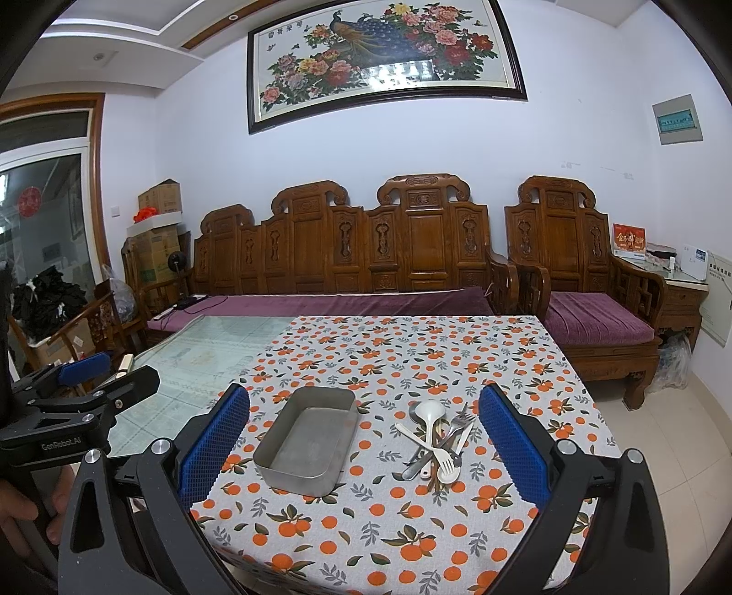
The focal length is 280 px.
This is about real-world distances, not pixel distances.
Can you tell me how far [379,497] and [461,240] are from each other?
1370 mm

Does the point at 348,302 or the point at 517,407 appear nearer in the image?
the point at 517,407

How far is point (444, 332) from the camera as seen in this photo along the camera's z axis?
2.608ft

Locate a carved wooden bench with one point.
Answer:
[366, 257]

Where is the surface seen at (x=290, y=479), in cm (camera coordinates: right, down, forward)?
(-10.2, 23.5, 32.9)

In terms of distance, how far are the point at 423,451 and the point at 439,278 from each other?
46.91 inches

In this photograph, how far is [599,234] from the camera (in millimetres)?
1173

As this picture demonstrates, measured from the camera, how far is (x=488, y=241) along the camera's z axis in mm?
1396

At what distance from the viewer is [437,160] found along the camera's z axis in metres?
1.395

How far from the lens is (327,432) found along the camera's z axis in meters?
0.469

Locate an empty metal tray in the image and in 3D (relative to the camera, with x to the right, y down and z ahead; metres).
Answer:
(306, 440), at (-0.102, 0.233, 0.453)

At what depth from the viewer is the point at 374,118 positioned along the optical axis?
1.391 m

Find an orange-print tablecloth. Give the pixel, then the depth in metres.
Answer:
(411,366), 0.650 metres

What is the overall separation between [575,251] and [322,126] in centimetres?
168.4

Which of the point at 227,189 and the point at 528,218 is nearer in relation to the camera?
the point at 528,218

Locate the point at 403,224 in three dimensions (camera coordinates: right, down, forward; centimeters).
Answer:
(22.0, -47.0, 151.3)

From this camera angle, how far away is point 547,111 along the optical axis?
1081mm

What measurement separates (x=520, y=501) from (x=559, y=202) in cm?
156.2

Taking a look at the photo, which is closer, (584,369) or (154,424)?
(154,424)

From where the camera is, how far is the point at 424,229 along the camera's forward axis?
148.5 cm
